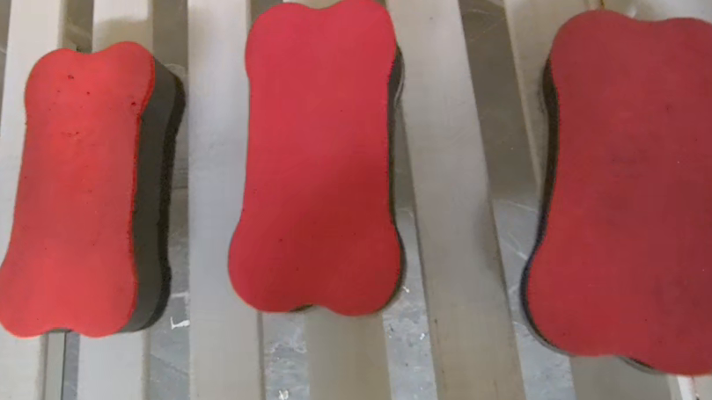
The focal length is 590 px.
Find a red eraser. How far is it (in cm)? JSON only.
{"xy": [319, 249], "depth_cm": 13.2}
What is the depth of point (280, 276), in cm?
13.2
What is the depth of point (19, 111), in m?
0.18
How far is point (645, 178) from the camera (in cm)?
12.4
